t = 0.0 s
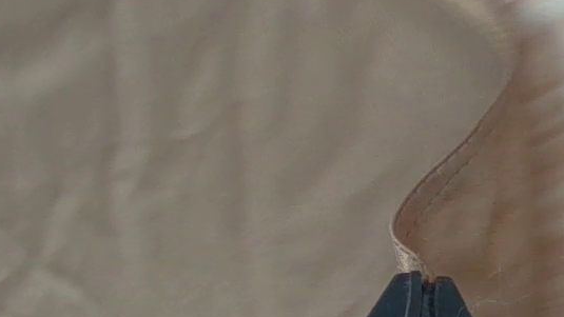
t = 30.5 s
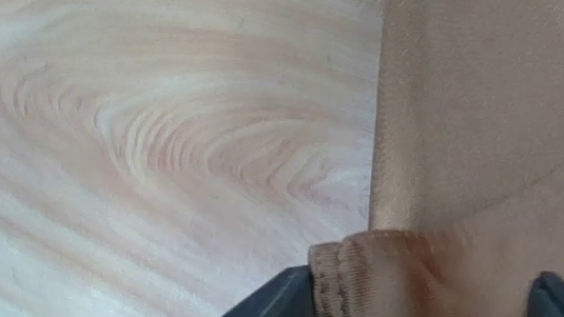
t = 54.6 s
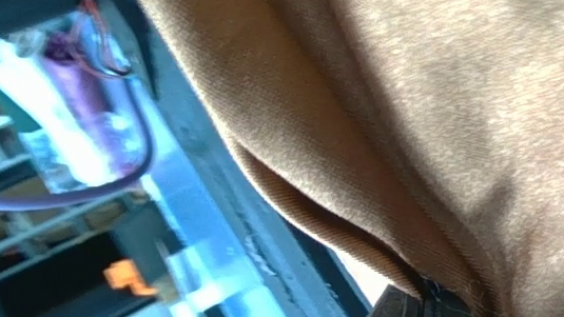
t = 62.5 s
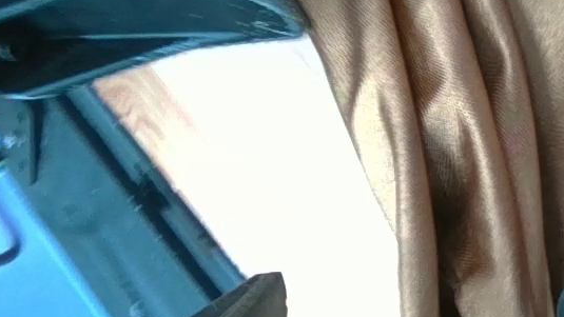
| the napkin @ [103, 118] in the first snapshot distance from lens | 30.5 centimeters |
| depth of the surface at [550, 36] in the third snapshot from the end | 18.5 centimeters |
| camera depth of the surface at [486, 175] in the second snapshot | 18.6 centimeters |
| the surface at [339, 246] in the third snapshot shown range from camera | 13.4 centimeters |
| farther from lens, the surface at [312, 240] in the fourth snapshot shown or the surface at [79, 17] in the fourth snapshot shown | the surface at [312, 240] in the fourth snapshot shown |
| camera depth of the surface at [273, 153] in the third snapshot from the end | 21.3 centimeters |
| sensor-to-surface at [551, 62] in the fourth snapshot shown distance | 15.2 centimeters |
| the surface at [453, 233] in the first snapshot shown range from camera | 20.2 centimeters |
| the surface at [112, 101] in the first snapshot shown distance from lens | 30.0 centimeters |
